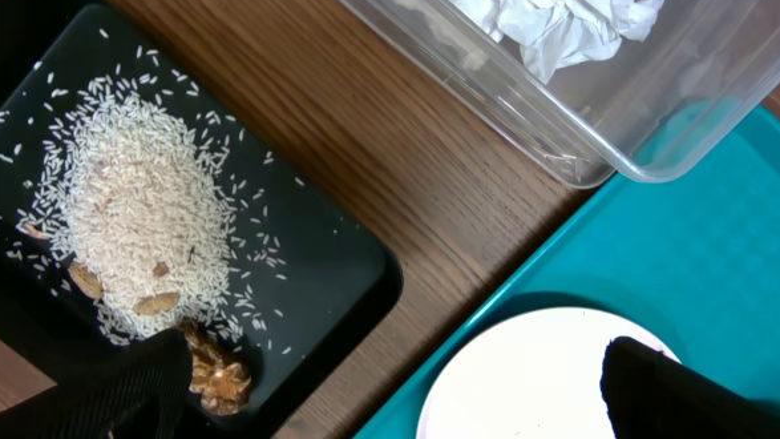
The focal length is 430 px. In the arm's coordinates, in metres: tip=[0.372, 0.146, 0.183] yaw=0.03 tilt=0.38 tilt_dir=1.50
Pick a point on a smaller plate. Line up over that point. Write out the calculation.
Smaller plate: pixel (517, 387)
Where the gripper would land: (385, 229)
Gap right in the image ~ 0.090 m
Gap up in the image ~ -0.106 m
Image right, in the arm's axes = (cos(yaw), sin(yaw)) = (cos(0.03), sin(0.03)) = (1.000, 0.030)
Image up, in the arm's axes = (-sin(yaw), cos(yaw)) = (-0.030, 1.000)
Move = gap right * image right + gap up * image up = 0.090 * (1.000, 0.030) + (-0.106) * (-0.030, 1.000) = (0.093, -0.103) m
New position = tip + move = (0.372, 0.146) + (0.093, -0.103) = (0.465, 0.043) m
Distance to move = sqrt(0.093**2 + (-0.103)**2) = 0.139 m
Already lined up (within 0.02 m)? 0.139 >= 0.02, so no
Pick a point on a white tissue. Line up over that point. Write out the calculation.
White tissue: pixel (561, 4)
Where the gripper would land: (385, 229)
Gap right in the image ~ 0.093 m
Gap up in the image ~ 0.128 m
Image right, in the arm's axes = (cos(yaw), sin(yaw)) = (cos(0.03), sin(0.03)) = (1.000, 0.030)
Image up, in the arm's axes = (-sin(yaw), cos(yaw)) = (-0.030, 1.000)
Move = gap right * image right + gap up * image up = 0.093 * (1.000, 0.030) + 0.128 * (-0.030, 1.000) = (0.089, 0.131) m
New position = tip + move = (0.372, 0.146) + (0.089, 0.131) = (0.461, 0.277) m
Distance to move = sqrt(0.089**2 + 0.131**2) = 0.158 m
Already lined up (within 0.02 m)? 0.158 >= 0.02, so no
